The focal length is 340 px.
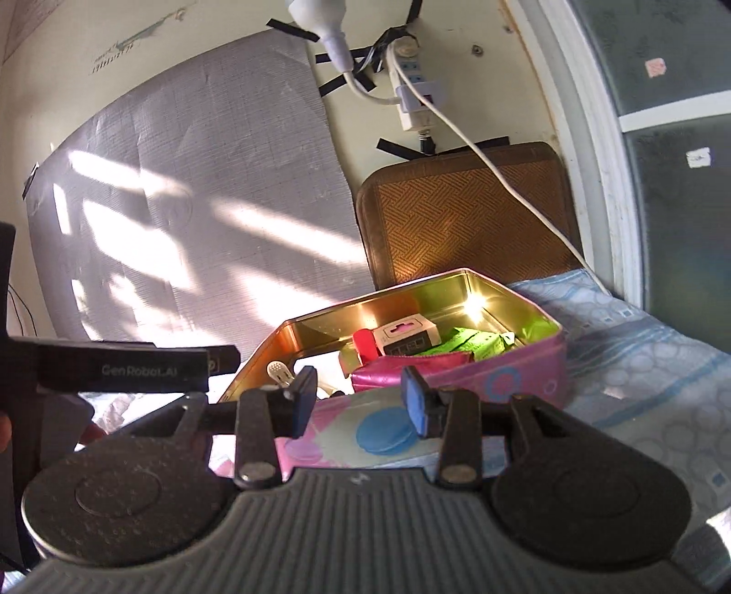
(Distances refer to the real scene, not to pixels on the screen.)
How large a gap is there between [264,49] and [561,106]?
52.0cm

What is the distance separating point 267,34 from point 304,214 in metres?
0.346

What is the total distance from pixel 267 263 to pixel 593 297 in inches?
20.00

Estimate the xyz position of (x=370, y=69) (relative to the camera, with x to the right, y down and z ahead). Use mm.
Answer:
(18, -370, 474)

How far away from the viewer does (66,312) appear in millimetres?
584

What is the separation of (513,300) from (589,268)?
0.190 metres

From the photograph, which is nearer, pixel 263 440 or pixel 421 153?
pixel 263 440

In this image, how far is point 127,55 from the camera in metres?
0.448

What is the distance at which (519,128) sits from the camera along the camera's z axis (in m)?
0.492

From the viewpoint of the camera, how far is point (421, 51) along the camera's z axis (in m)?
0.465

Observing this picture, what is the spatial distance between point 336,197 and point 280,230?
0.344 ft

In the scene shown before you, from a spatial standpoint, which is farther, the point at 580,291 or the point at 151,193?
the point at 151,193

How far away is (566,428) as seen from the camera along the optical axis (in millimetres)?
66

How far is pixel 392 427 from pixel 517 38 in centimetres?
66.7

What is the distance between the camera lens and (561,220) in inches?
19.77

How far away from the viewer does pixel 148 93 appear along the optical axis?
1.539ft

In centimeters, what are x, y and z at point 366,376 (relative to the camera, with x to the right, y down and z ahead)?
(0.6, 6.9, 28.4)

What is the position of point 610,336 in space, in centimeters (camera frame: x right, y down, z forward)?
(27.8, 4.7, 30.1)

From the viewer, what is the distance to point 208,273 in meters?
0.559

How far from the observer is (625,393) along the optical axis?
21.5cm

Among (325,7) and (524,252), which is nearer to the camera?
(325,7)

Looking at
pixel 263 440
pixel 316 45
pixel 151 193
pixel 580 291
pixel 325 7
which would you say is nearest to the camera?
pixel 263 440

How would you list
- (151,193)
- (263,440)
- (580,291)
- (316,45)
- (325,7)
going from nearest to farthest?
(263,440)
(325,7)
(580,291)
(316,45)
(151,193)
